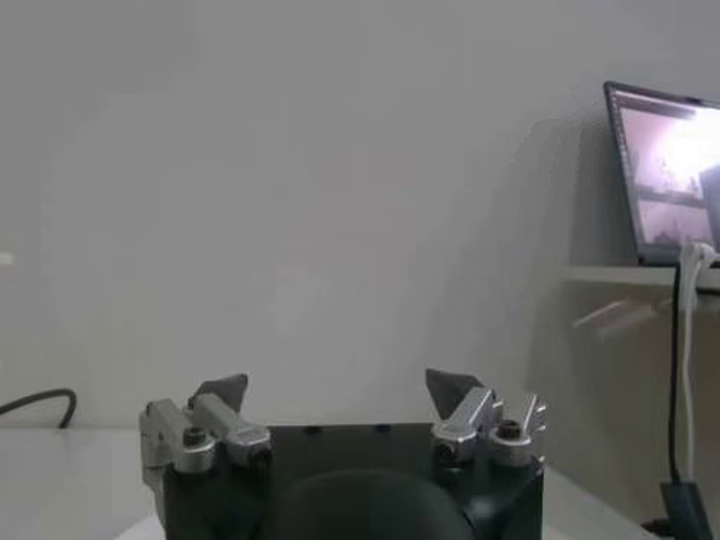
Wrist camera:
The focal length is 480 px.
Straight-line distance, the surface at [403, 232] to the laptop at [704, 176]?
=> 45.6 centimetres
please estimate depth for the laptop at [704, 176]
=> 73.2 centimetres
The surface at [277, 421] is how far from the camera?
=> 57.8 centimetres
What's the range from the camera to the surface at [662, 78]?
=> 81.1 centimetres
Would you say the surface at [204, 300] or the surface at [401, 235] is farther from the camera?
=> the surface at [401, 235]
What's the camera's distance to the surface at [403, 232]?
=> 65.1 centimetres
